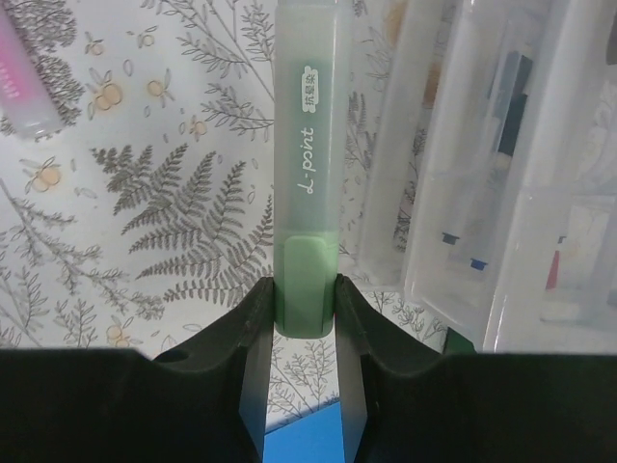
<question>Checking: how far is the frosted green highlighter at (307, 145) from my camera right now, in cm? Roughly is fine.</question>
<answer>The frosted green highlighter at (307, 145) sits about 12cm away.</answer>
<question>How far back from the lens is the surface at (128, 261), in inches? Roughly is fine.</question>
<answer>Roughly 10in from the viewpoint.</answer>
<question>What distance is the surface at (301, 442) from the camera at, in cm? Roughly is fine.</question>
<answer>Maybe 30cm.</answer>
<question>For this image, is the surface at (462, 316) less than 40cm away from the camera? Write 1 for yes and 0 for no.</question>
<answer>1</answer>
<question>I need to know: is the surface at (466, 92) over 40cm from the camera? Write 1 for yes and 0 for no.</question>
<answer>0</answer>
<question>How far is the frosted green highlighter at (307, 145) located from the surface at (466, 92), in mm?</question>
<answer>They're about 131mm apart.</answer>
